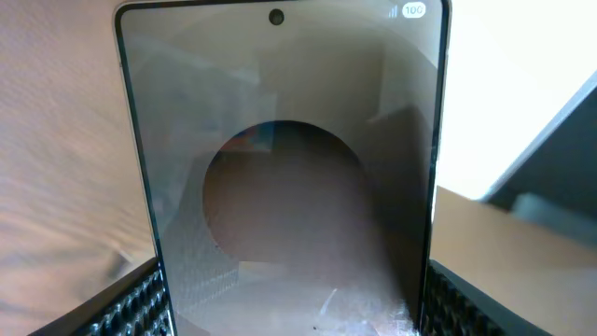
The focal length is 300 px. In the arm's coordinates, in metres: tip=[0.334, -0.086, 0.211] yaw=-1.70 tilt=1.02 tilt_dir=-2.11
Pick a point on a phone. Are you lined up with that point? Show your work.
Phone: at (284, 90)
Spot straight below the gripper: (298, 275)
Gap right in the picture ≈ 0.016 m, ignoring height (the point only appears left of the landing spot because of the viewpoint)
Gap up in the picture ≈ 0.053 m
Picture right, in the arm's axes = (cos(yaw), sin(yaw)) = (cos(-1.70), sin(-1.70)) = (-0.129, -0.992)
Picture up, in the arm's axes = (-sin(yaw), cos(yaw)) = (0.992, -0.129)
Move = gap right × picture right + gap up × picture up = 0.016 × (-0.129, -0.992) + 0.053 × (0.992, -0.129) = (0.051, -0.023) m
Goal = tip + move = (0.334, -0.086) + (0.051, -0.023) = (0.385, -0.109) m
Distance to move = √(0.051² + (-0.023)²) = 0.056 m
Lined up (within 0.02 m)? 0.056 ≥ 0.02, so no
